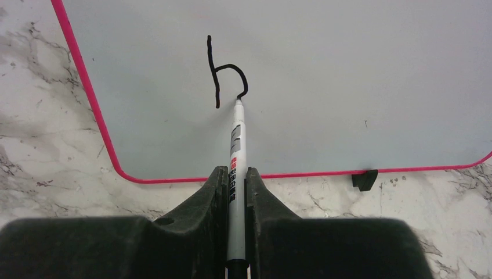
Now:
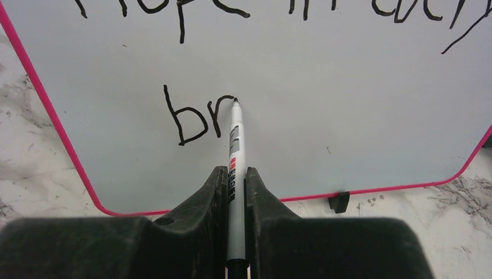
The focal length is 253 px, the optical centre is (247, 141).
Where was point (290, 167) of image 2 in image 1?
[324, 140]
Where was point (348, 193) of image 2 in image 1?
[376, 171]
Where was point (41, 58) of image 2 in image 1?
out of view
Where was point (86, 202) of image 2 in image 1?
[100, 166]
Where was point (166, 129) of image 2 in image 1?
[203, 88]
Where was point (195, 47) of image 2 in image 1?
out of view
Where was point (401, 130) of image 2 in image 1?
[443, 108]
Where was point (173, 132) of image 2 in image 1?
[210, 91]
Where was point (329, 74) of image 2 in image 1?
[387, 38]
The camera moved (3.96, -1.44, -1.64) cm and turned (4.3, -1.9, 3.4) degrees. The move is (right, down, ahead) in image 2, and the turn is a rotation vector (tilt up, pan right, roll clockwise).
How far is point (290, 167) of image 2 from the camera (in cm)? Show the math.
Same point in image 1: (324, 140)
Lens distortion: small
With the camera's turn undone = (324, 140) rotated by (-4.3, 1.9, -3.4) degrees = (334, 154)
Shift in x = 334 − 290 = 44 px
Pixels from centre = 334 − 247 = 87 px
Depth = (focal length × move right − pixels from centre × move ahead) / shift = (253 × 3.96 − 87 × (-1.64)) / 44 = (1001.88 − (-142.68)) / 44 = 1144.56 / 44 = 26.0 cm
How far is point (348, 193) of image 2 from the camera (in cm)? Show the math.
Same point in image 1: (376, 171)
Lens distortion: small
With the camera's turn undone = (376, 171) rotated by (-4.3, 1.9, -3.4) degrees = (390, 183)
Shift in x = 390 − 348 = 42 px
Pixels from centre = 390 − 247 = 143 px
Depth = (focal length × move right − pixels from centre × move ahead) / shift = (253 × 3.96 − 143 × (-1.64)) / 42 = (1001.88 − (-234.52)) / 42 = 1236.4 / 42 = 29.4 cm
